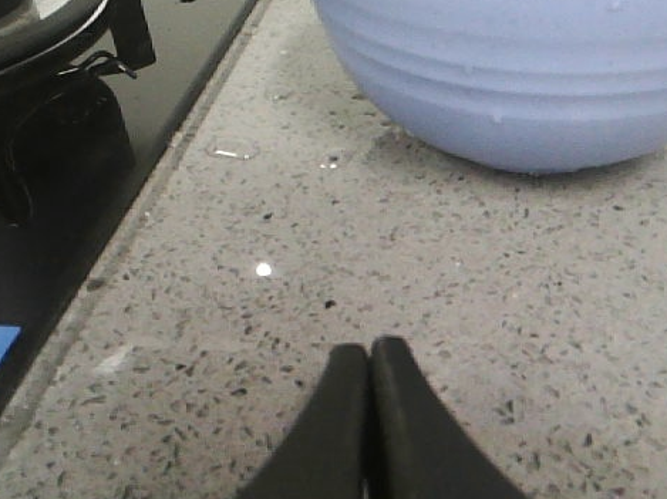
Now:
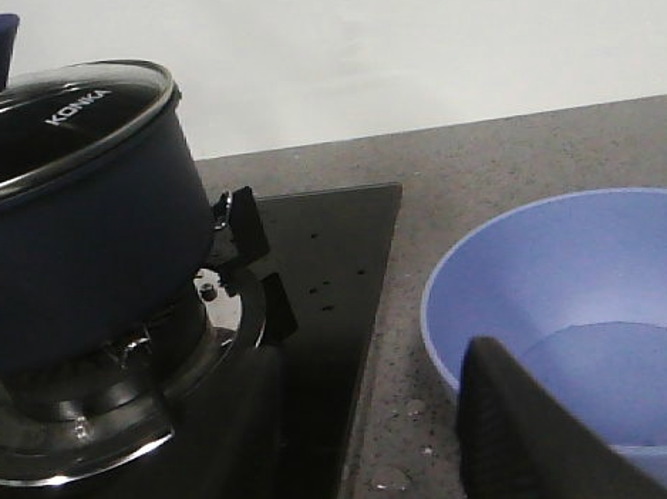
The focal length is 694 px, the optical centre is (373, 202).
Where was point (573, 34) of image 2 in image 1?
out of view
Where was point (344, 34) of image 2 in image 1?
out of view
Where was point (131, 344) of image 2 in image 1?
out of view
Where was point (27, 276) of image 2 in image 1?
out of view
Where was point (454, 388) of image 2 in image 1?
out of view
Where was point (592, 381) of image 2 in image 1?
hidden
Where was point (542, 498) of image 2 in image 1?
on the gripper
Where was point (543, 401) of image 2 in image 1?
on the gripper
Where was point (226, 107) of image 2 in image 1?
out of view
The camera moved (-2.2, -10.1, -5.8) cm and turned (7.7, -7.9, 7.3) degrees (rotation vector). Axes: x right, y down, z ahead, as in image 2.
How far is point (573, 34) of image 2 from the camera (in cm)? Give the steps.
Match in image 1: out of view, so can't triangulate
Estimated depth ≈ 56.8 cm
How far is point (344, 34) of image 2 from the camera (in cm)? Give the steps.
Match in image 1: out of view, so can't triangulate
Estimated depth ≈ 58.1 cm
